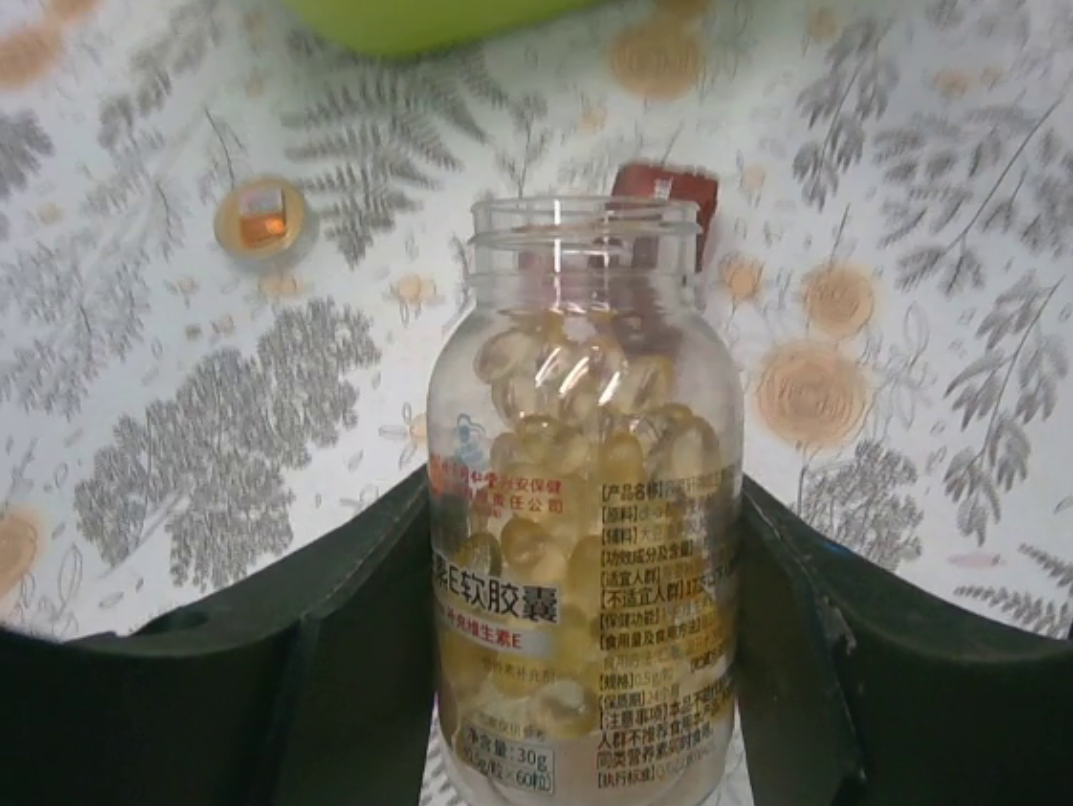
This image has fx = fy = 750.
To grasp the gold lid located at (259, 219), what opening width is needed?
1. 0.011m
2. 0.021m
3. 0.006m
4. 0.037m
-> 4.
